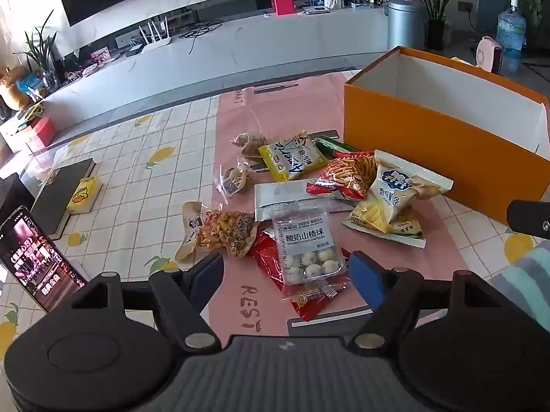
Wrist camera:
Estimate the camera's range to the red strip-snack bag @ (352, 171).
Around 0.335 m.
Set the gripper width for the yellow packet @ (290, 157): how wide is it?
Around 0.078 m.
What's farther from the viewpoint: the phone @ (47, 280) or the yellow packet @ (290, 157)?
The yellow packet.
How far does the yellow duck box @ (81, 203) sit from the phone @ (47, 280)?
Around 0.213 m.
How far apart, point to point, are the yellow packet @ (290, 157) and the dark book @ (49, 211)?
Around 0.473 m.
